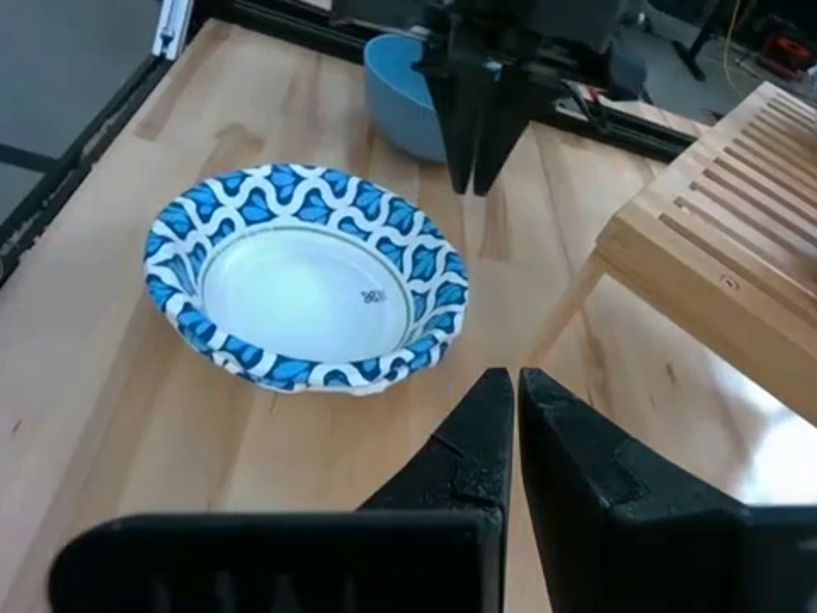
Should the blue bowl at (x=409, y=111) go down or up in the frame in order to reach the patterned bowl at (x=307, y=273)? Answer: down
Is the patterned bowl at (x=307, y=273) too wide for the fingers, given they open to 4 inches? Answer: yes
